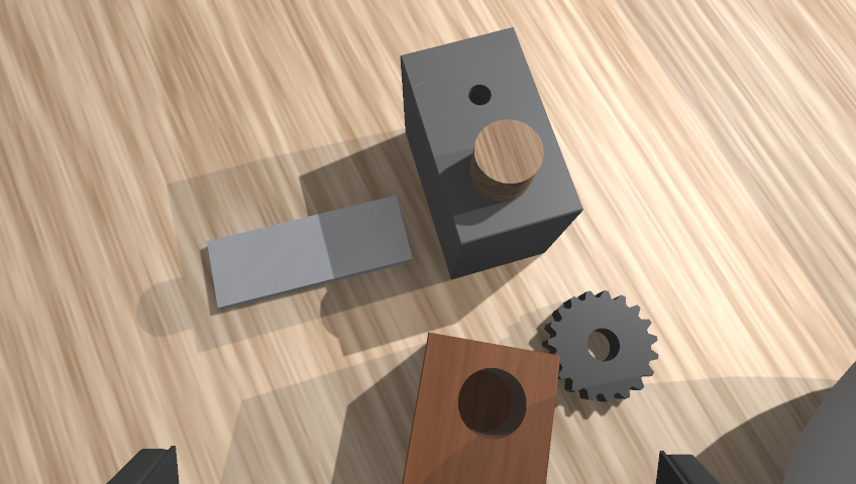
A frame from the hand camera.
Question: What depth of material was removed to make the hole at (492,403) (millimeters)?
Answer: approximately 33 mm

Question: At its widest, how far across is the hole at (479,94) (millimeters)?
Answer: approximately 8 mm

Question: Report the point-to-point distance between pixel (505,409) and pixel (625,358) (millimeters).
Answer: approximately 54 mm

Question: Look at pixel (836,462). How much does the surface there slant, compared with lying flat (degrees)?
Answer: approximately 77°

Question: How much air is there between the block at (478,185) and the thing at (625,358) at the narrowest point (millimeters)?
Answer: approximately 24 mm

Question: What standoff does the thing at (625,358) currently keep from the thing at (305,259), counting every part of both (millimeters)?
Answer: approximately 65 mm

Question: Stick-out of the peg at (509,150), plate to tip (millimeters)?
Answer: approximately 17 mm

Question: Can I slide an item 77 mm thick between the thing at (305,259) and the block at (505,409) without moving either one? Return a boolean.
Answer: false

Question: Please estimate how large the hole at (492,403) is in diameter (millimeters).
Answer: approximately 24 mm

